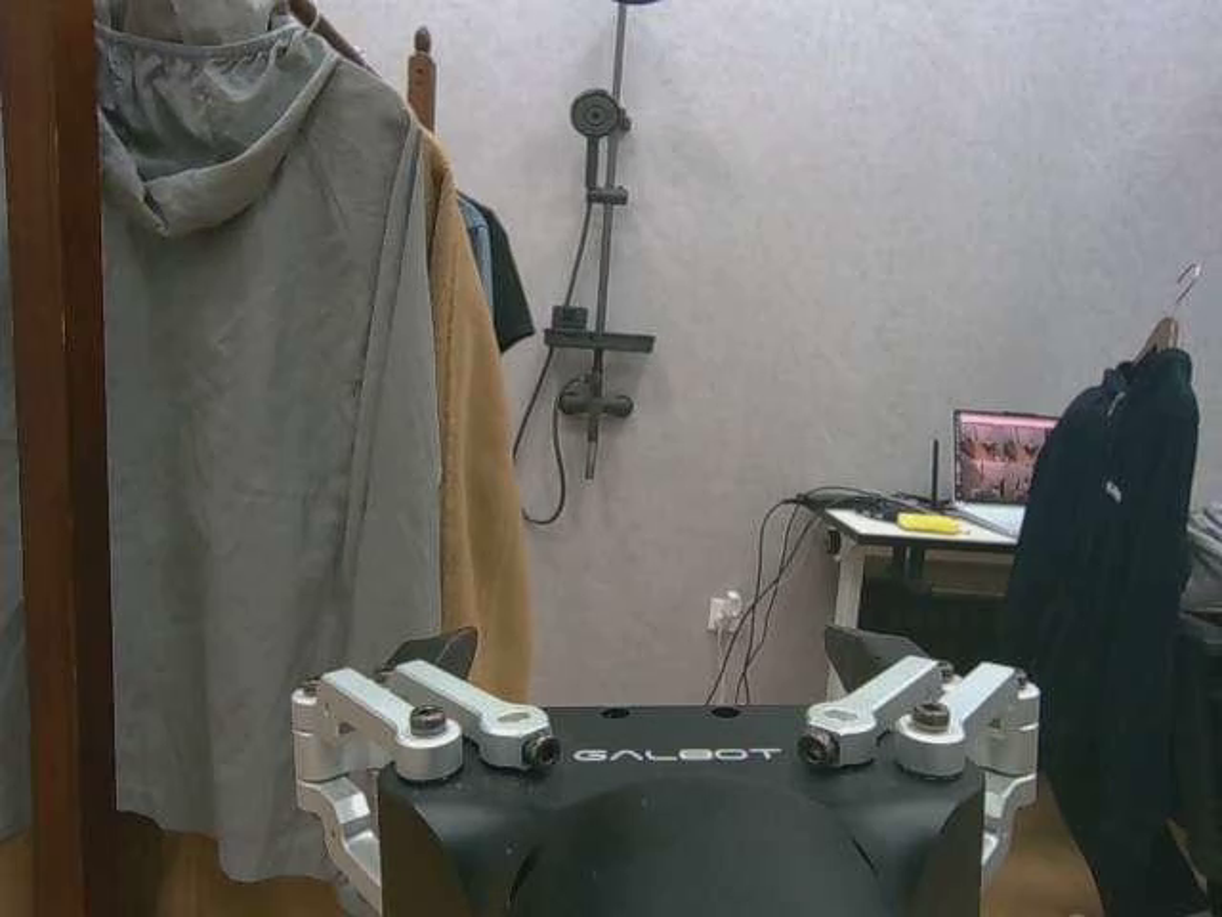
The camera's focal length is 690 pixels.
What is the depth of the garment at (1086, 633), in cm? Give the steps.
Actual span ≈ 28.3 cm
Opposite edges: (1005, 634), (1175, 633)
Span in the image = √((1175 - 1005)² + (634 - 633)²) = 170 px
Depth = focal length · actual span / span in the image = 690 · 28.3 / 170 = 114.9 cm
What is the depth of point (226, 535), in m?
0.54
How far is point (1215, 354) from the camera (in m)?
1.80
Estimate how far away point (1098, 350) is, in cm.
179.7
